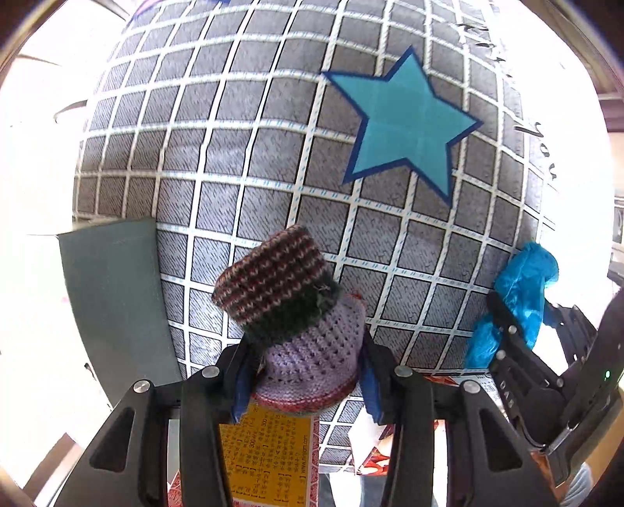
Q1. What is the Euclidean distance between the knitted hat seen at (x=296, y=312) and the grey-green panel seen at (x=113, y=300) (mm)? No need to be exact.
A1. 133 millimetres

Q2. How far does the grid-pattern sheet seen at (x=273, y=156) lie from the point of view of this shot (mm)? No need to be exact.
A2. 161 millimetres

Q3. Is the grey-green panel seen at (x=113, y=300) nearer the camera than the yellow box seen at (x=269, y=456) is? Reply YES or NO.
A3. NO

